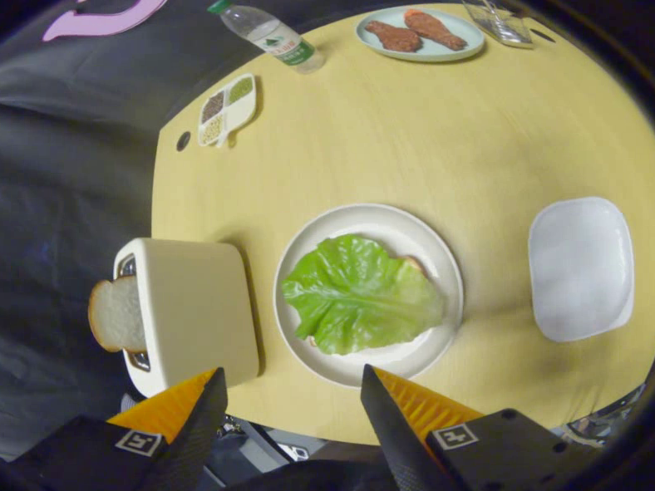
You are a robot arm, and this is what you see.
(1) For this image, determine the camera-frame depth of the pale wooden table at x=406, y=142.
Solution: 29.5 cm from the camera.
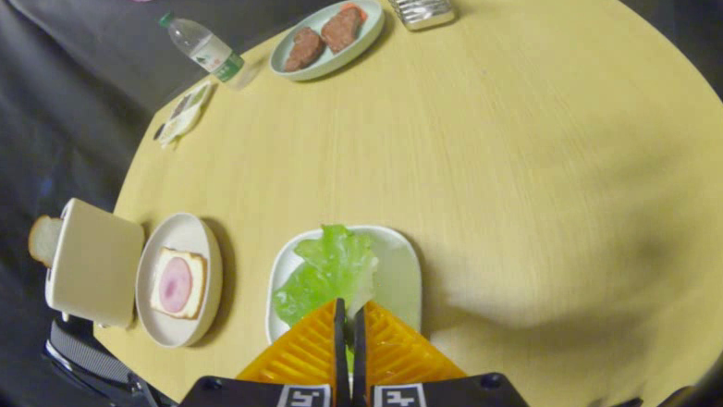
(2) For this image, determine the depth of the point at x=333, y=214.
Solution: 28.5 cm from the camera.
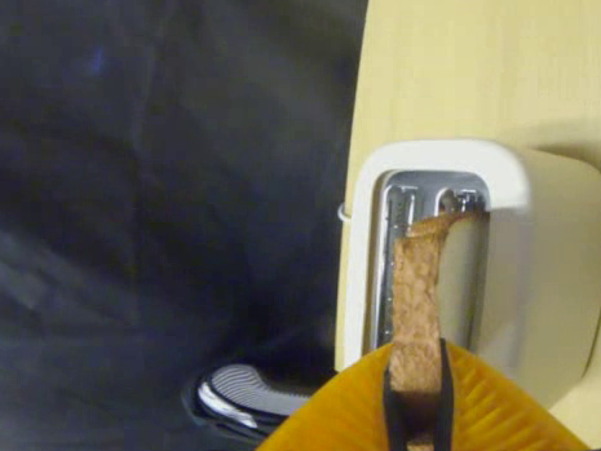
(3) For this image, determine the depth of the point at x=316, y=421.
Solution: 10.0 cm from the camera.
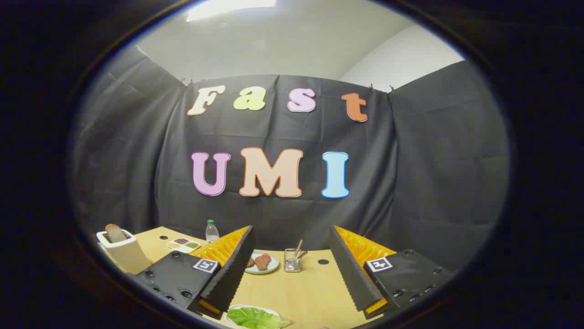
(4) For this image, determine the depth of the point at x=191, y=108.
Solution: 86.2 cm from the camera.
